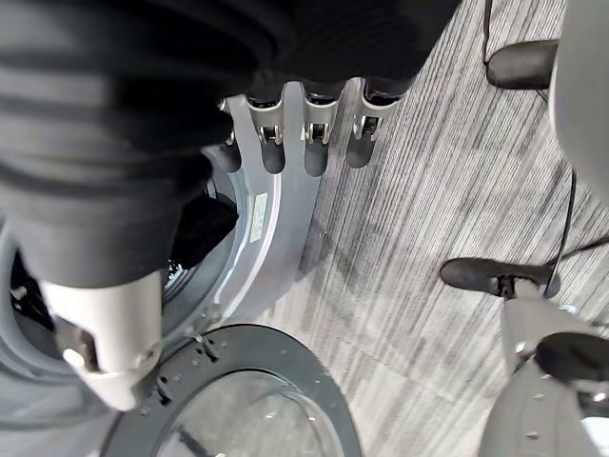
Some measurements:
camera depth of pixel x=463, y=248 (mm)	568
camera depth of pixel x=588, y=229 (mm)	464
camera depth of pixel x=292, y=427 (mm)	481
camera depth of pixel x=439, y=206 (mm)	566
